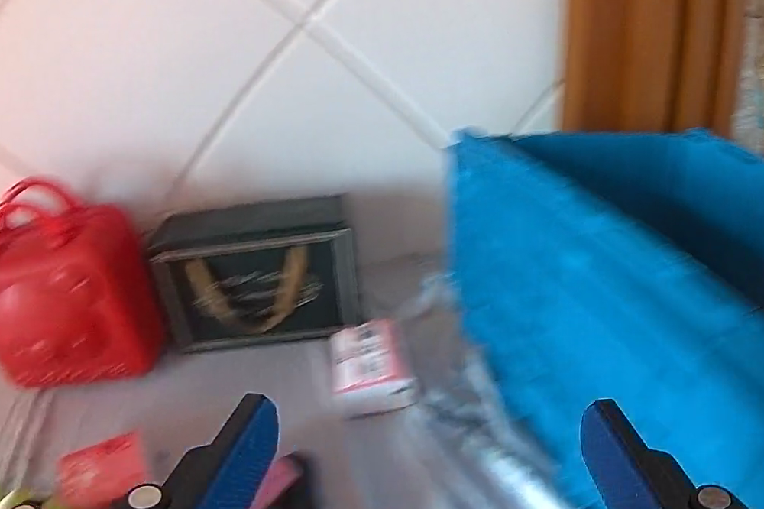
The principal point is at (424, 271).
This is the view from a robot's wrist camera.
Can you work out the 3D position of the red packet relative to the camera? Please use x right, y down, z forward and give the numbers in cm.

(-34.1, 20.2, 37.5)

